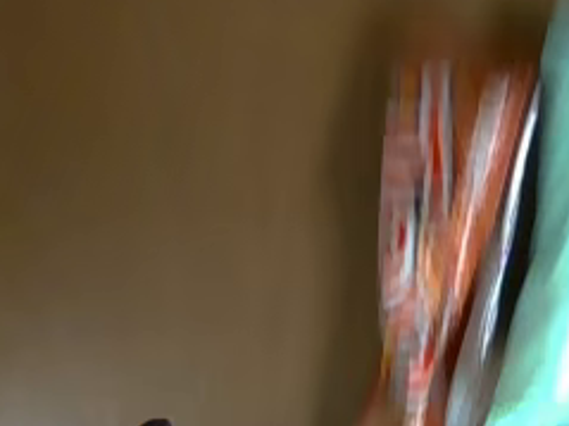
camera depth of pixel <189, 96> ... 25cm.
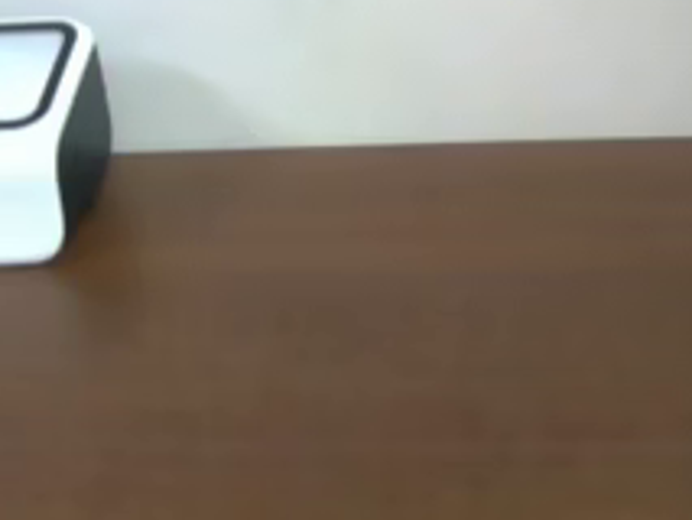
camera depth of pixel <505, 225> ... 54cm.
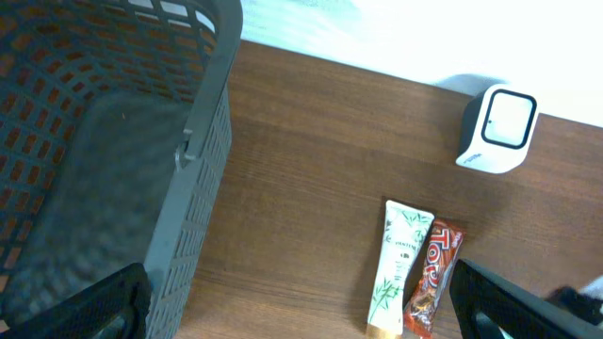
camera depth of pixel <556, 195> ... 53cm.
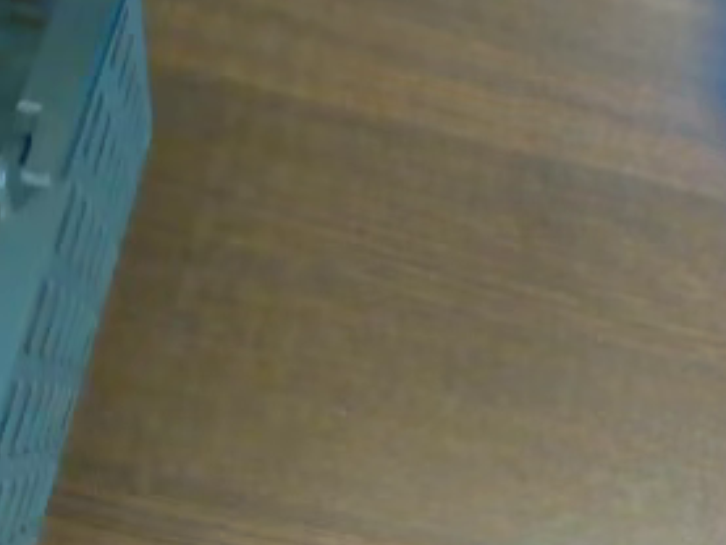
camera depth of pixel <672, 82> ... 55cm.
